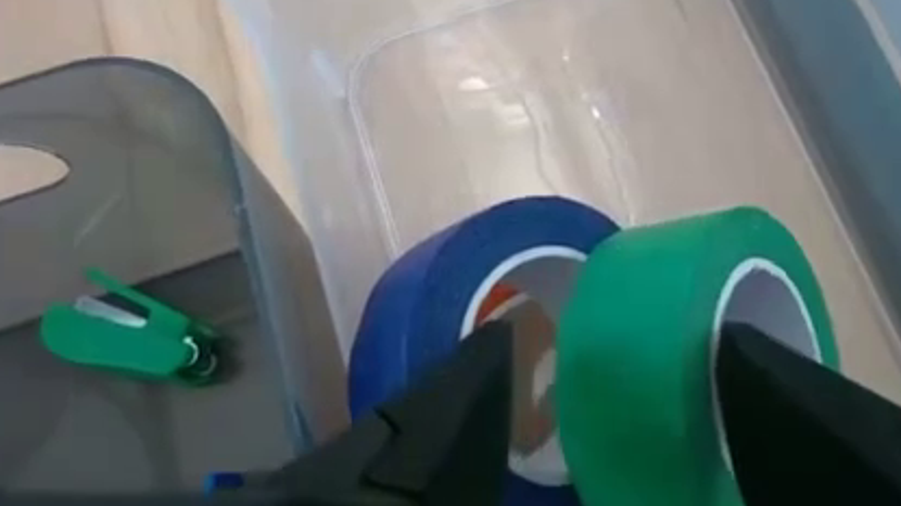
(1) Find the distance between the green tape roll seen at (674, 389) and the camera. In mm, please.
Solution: 101 millimeters
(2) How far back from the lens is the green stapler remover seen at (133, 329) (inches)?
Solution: 6.7 inches
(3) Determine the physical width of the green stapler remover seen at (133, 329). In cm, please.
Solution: 1.9 centimeters
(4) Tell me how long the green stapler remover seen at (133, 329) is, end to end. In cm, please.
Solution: 4.0 centimeters
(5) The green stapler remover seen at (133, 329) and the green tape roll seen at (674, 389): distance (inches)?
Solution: 5.5 inches
